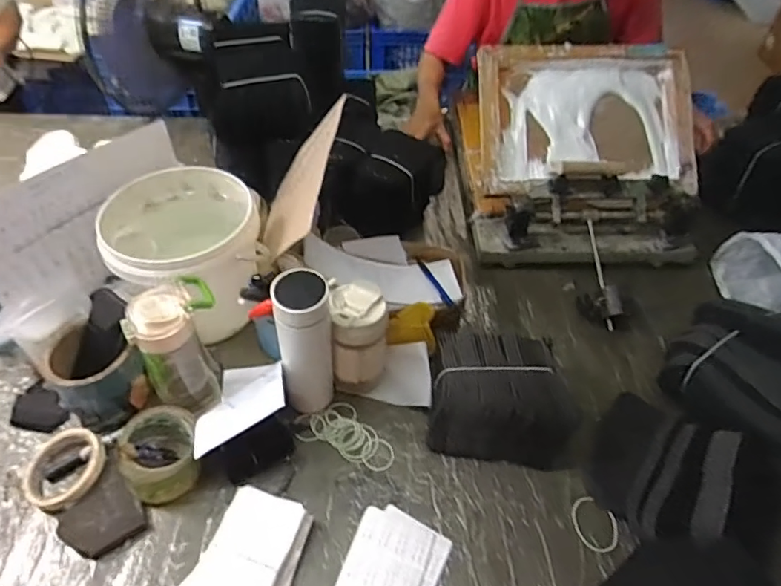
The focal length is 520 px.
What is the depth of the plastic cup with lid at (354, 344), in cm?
71.5
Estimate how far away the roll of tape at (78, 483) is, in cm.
65.0
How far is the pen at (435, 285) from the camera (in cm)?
81.1
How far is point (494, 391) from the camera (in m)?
0.637
